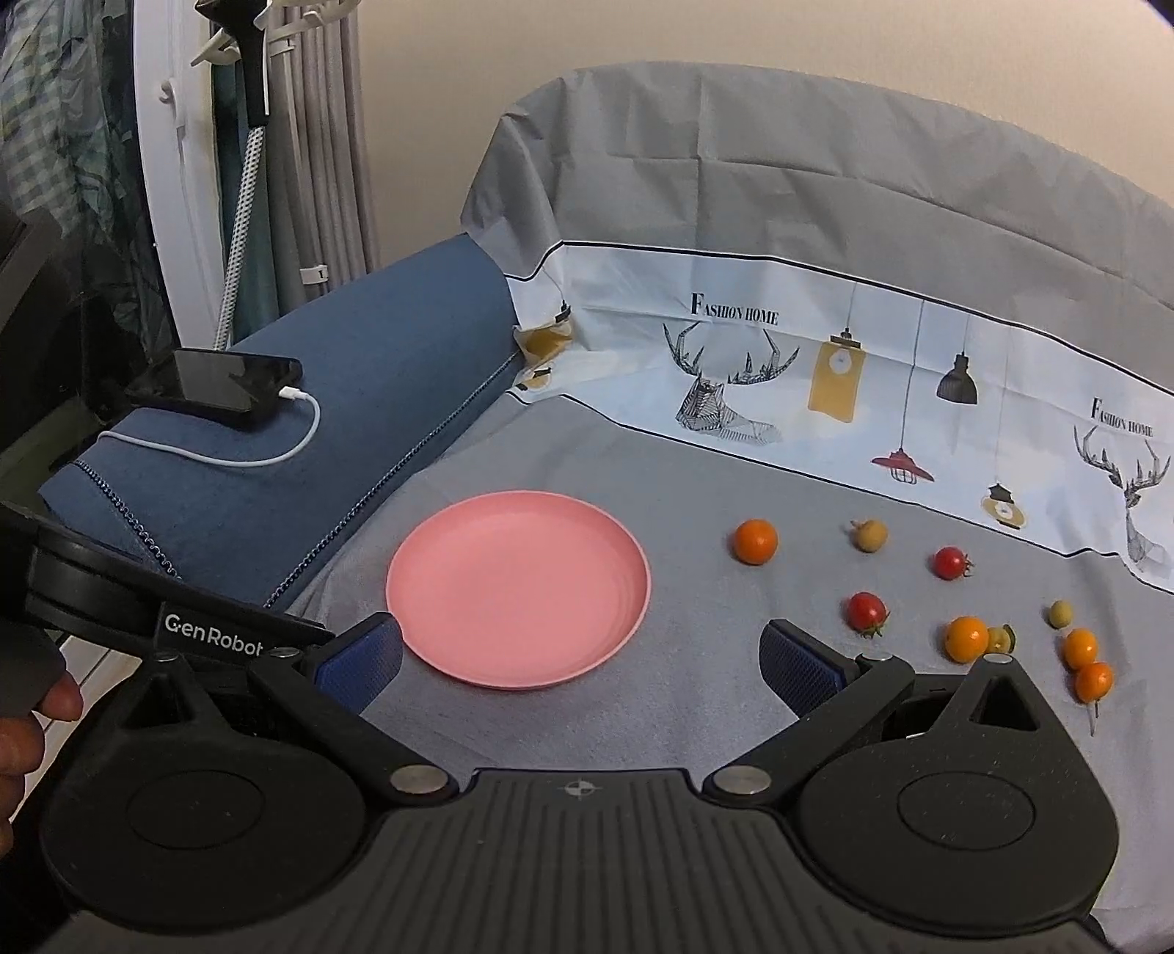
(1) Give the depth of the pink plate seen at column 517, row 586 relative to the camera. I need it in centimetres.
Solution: 42.7 centimetres
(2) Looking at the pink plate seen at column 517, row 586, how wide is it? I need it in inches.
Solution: 7.9 inches
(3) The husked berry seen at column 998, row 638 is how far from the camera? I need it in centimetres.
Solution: 35.2 centimetres
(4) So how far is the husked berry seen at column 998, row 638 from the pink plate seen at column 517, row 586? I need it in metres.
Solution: 0.409 metres
